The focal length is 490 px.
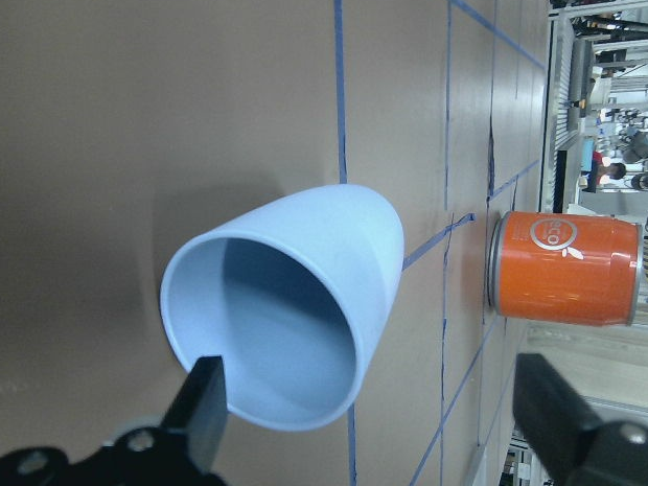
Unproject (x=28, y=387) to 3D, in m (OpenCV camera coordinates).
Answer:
(-0.089, 0.044, 0.149)

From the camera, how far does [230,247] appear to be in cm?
21.1

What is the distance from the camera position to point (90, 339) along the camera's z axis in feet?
0.543

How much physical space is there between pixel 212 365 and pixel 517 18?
850 mm

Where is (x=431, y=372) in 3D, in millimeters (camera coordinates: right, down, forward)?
(118, 143, 537)

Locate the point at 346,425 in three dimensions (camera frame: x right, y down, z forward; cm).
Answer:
(1.6, 13.2, 35.3)

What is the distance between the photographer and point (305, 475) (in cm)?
30.7

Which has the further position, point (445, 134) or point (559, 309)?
point (559, 309)

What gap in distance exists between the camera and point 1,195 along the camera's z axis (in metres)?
0.137

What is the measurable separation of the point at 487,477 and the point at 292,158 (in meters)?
0.877

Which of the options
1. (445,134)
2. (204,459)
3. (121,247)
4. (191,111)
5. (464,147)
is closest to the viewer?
(204,459)

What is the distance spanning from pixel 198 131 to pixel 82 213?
0.198ft

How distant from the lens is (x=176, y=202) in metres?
0.193

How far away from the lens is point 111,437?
6.93 inches

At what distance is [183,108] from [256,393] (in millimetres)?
117

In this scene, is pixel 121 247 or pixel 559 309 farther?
pixel 559 309

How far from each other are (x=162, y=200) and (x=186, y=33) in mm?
65

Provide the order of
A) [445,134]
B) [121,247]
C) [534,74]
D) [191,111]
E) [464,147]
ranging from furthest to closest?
1. [534,74]
2. [464,147]
3. [445,134]
4. [191,111]
5. [121,247]

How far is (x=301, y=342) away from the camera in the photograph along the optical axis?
219 millimetres

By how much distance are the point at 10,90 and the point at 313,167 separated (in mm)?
163

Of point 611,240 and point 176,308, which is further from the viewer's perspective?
point 611,240

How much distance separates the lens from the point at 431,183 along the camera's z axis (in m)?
0.471

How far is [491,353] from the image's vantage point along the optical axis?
87.5cm
